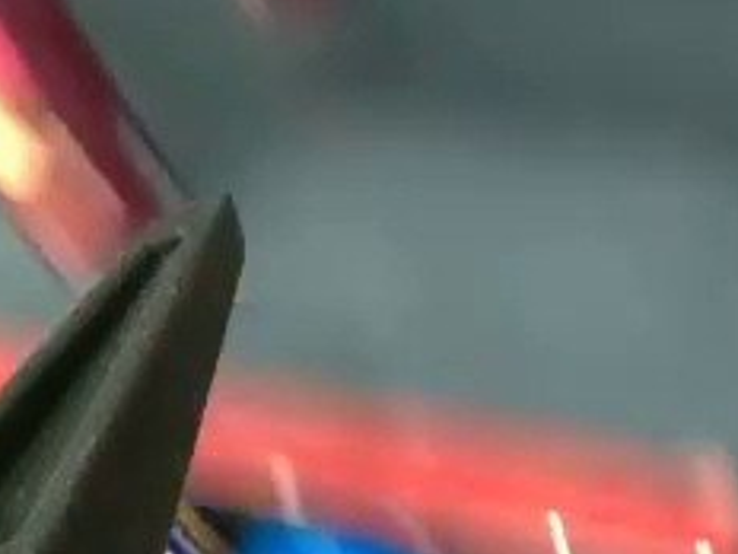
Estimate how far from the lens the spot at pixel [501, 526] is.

Maybe 14.6 in.

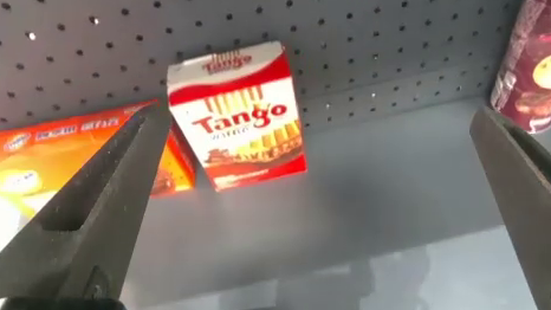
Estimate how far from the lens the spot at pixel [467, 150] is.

Maybe 15.8 in.

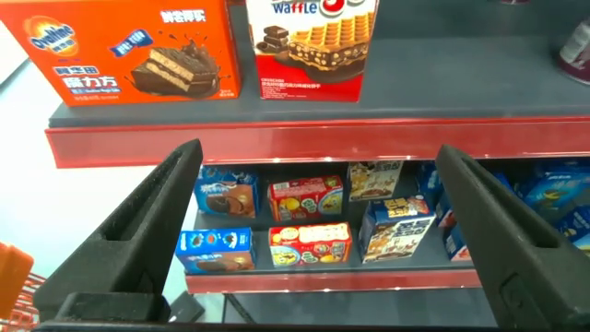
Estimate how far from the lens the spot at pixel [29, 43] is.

Maybe 10.0 in.

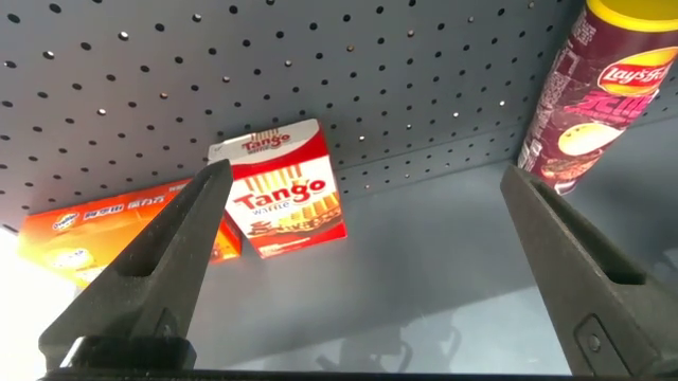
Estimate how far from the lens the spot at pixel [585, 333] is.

Maybe 3.2 in.

